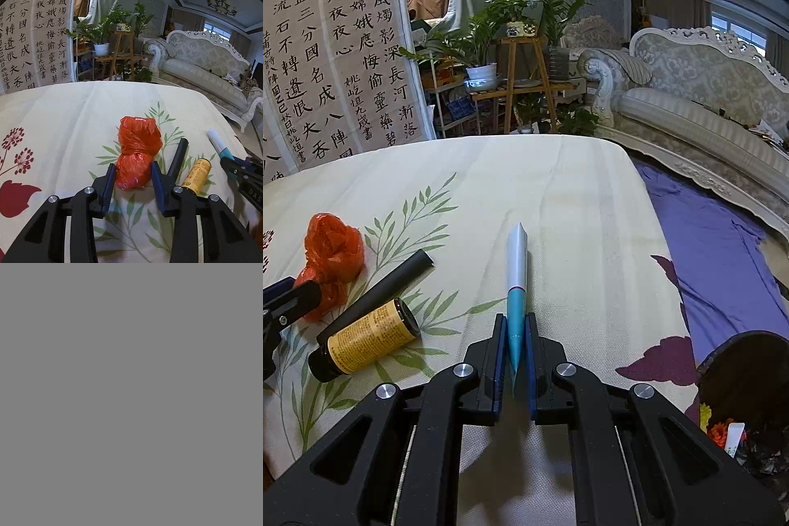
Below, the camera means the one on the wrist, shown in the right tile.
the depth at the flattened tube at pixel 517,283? About 13.1 cm from the camera.
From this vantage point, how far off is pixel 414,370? Roughly 11.2 cm from the viewpoint.
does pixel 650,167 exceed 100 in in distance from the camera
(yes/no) no
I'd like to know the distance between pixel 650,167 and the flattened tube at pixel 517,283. Around 159.5 cm.
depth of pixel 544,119 The camera is 125.1 cm from pixel 544,119.
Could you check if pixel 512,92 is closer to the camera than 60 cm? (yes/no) no
